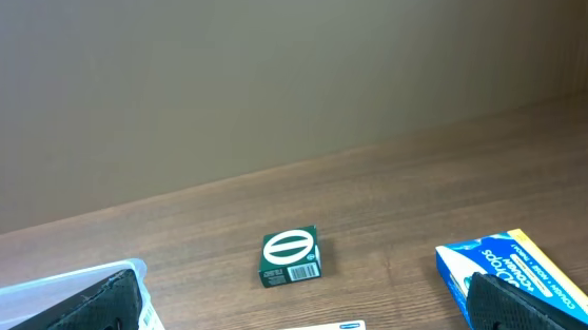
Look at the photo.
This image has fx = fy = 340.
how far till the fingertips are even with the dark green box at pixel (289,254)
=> 22.6 centimeters
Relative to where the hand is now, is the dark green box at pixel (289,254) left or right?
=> left
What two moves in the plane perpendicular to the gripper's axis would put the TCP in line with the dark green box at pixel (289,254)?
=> 2.8 centimeters left; 17.6 centimeters down
